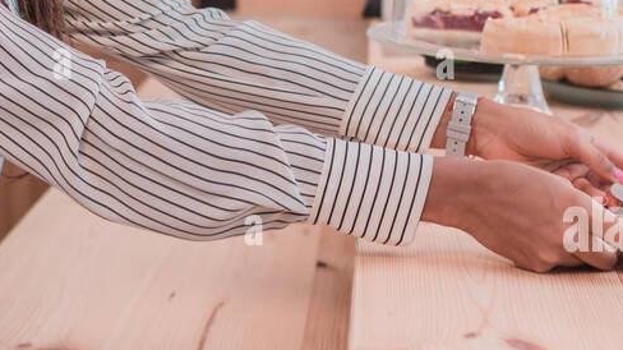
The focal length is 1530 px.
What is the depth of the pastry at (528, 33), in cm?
154.3
